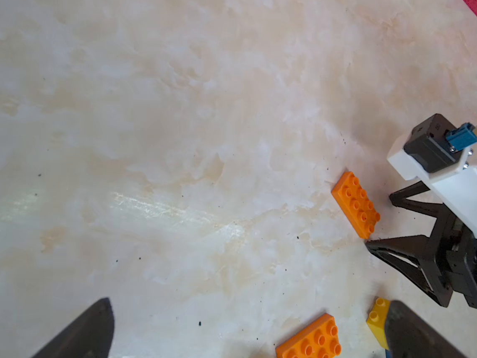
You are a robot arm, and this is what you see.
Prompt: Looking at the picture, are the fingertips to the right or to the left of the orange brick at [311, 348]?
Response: left

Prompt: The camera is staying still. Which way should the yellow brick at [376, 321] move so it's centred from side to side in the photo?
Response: left

